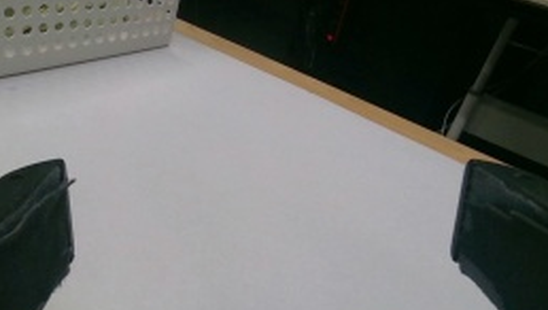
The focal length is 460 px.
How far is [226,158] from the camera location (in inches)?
13.39

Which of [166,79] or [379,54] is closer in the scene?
[166,79]

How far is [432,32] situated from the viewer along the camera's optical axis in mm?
1861

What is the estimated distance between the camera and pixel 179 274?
0.23 meters

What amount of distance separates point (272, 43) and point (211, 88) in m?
1.71

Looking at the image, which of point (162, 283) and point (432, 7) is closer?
point (162, 283)

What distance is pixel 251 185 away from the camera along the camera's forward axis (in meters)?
0.32

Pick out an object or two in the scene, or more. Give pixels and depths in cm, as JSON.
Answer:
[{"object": "basket", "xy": [3, 13], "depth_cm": 32.6}]

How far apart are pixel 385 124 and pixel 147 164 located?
297 millimetres

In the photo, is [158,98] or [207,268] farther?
[158,98]

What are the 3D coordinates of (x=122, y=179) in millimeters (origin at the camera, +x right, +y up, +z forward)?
(-97, -16, 286)

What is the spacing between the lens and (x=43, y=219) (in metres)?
0.08

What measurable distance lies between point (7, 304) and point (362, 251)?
24.4 centimetres

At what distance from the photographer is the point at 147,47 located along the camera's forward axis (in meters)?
0.48

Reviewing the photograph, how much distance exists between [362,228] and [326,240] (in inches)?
1.34

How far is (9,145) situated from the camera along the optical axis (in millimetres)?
284

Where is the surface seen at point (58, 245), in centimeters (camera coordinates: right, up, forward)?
(-4.0, -1.7, 8.2)

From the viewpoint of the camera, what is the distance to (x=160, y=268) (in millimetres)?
231
